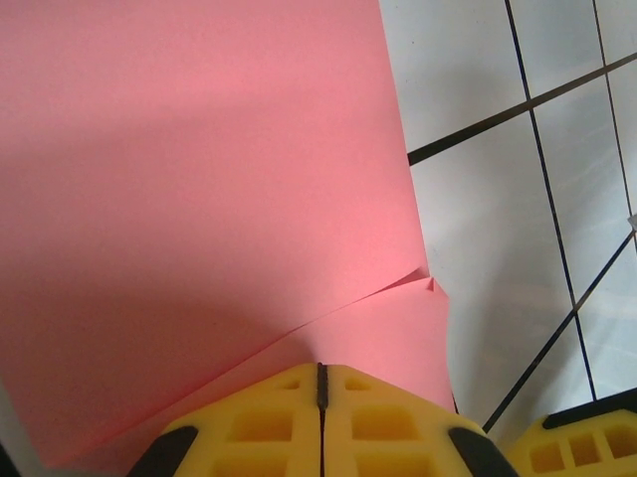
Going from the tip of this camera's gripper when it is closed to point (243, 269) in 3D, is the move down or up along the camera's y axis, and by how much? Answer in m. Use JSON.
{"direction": "up", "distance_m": 0.028}

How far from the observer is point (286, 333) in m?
0.093

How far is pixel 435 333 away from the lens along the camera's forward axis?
12.5 cm

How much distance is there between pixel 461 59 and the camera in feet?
0.453

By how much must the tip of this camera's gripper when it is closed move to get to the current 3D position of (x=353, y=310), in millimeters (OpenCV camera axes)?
(8, -16, 11)

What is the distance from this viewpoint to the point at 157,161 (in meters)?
0.076

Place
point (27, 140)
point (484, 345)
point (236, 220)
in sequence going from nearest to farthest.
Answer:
point (27, 140), point (236, 220), point (484, 345)

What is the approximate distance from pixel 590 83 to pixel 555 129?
0.054 m

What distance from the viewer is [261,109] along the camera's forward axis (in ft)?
0.295

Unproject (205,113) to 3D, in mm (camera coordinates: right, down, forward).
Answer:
(-23, -27, 82)

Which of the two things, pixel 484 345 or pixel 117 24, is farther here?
pixel 484 345

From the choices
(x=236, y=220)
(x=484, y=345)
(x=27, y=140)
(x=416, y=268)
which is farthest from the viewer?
(x=484, y=345)

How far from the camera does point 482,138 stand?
0.474ft

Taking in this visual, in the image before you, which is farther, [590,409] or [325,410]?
[590,409]

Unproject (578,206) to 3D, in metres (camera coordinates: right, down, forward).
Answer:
(0.131, -0.017, 0.195)

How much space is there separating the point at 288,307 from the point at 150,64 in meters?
0.059

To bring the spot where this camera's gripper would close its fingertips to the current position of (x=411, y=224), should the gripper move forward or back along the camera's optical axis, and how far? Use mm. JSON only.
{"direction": "forward", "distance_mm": 26}

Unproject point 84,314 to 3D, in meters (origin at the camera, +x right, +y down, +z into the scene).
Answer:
(-0.041, 0.013, 0.068)

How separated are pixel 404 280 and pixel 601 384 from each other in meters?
0.166

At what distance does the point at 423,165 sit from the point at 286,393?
0.082 m

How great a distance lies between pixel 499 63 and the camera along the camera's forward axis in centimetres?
15.3

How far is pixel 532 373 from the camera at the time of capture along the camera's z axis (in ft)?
0.534

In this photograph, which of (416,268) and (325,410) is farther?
(416,268)

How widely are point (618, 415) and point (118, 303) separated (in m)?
0.147

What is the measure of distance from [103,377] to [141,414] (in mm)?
11

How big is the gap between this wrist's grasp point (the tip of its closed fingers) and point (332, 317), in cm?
1.6

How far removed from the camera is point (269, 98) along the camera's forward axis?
0.300 ft
